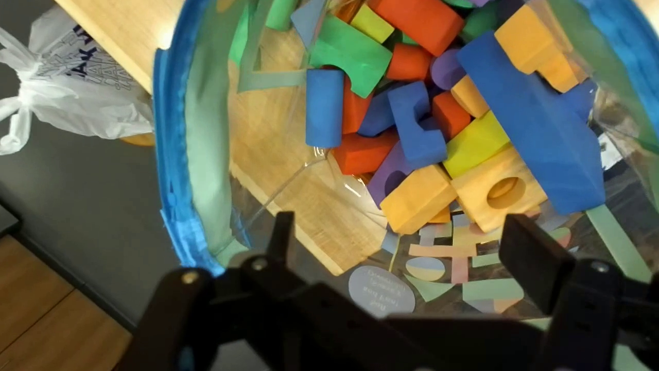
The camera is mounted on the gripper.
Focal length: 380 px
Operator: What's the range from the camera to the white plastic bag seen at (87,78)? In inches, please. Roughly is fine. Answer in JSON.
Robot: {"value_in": 28}
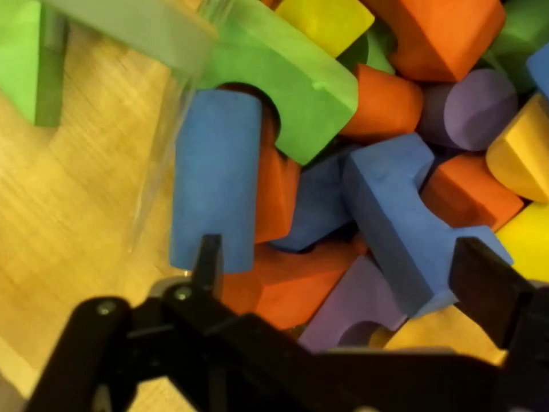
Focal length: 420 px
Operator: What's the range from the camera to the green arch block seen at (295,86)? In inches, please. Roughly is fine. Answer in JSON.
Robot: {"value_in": 7}
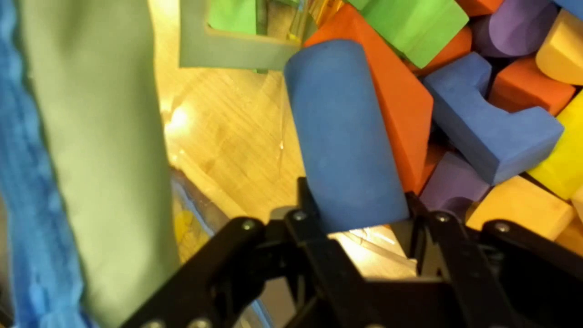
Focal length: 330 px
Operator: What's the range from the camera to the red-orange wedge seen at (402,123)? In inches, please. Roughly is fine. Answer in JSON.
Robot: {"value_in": 6}
